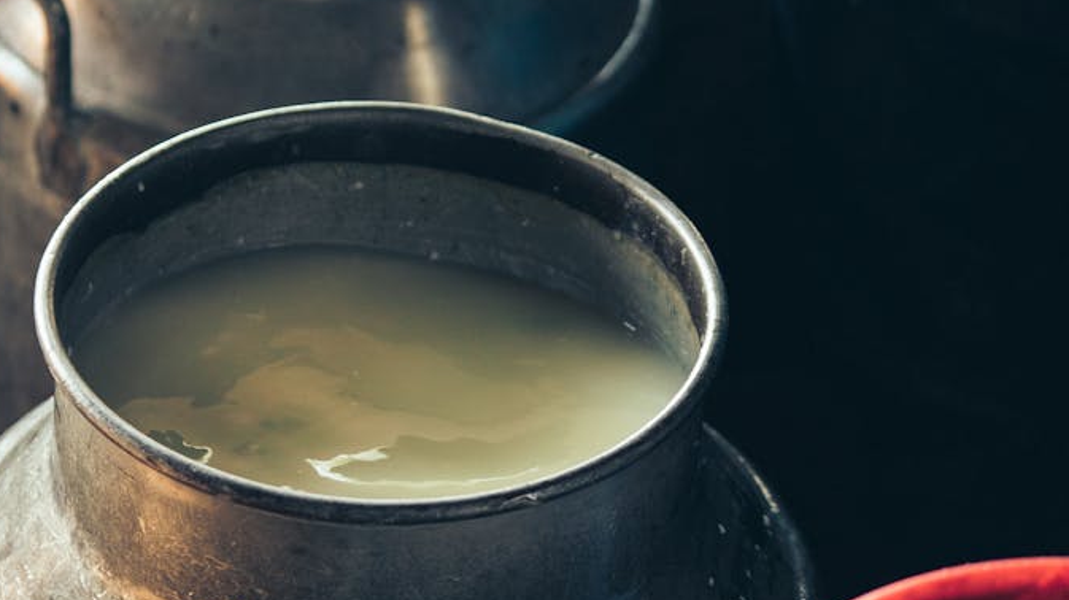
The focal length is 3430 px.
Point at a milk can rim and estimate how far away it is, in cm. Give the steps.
Pixel: (383, 508)
Endpoints: (35, 316), (725, 327)
Span in pixels = sqrt((725 - 35)**2 + (327 - 316)**2) = 690 px
Physical span ~ 22.3 cm
Depth = focal length * physical span / span in pixels = 3430 * 22.3 / 690 = 110.9 cm
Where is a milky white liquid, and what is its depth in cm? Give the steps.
Pixel: (374, 375)
Endpoints: (75, 353), (674, 391)
Span in pixels = sqrt((674 - 75)**2 + (391 - 353)**2) = 600 px
Physical span ~ 21.4 cm
Depth = focal length * physical span / span in pixels = 3430 * 21.4 / 600 = 122.3 cm
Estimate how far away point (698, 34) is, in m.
1.863
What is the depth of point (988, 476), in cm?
166.6
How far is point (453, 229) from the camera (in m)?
1.263
